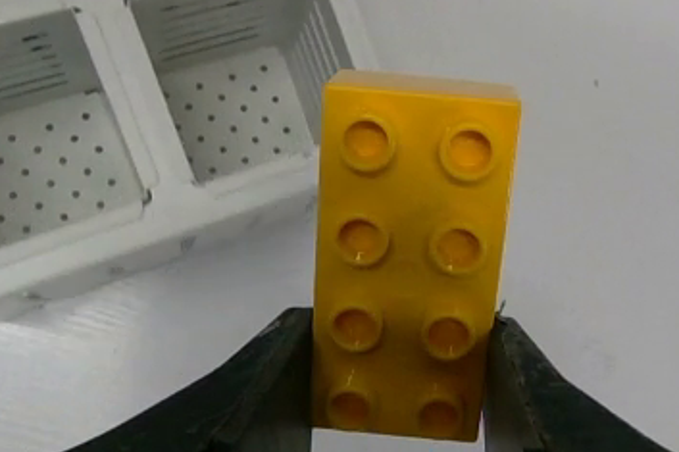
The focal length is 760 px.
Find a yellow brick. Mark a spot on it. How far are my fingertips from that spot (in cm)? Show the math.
Where the fingertips would meet: at (398, 328), depth ≈ 14.9 cm
Yellow brick: at (418, 150), depth ≈ 12.5 cm
Ahead = object depth - fingertip depth = 12.5 - 14.9 = -2.4 cm
Right of the fingertips ≈ 0.4 cm
Down from the fingertips ≈ -3.2 cm
Total distance = √(ahead² + right² + down²) = √((-2.4)² + 0.4² + (-3.2)²) = 4.0 cm
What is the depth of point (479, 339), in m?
0.14
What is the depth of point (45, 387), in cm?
37.4
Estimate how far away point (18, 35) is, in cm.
27.6
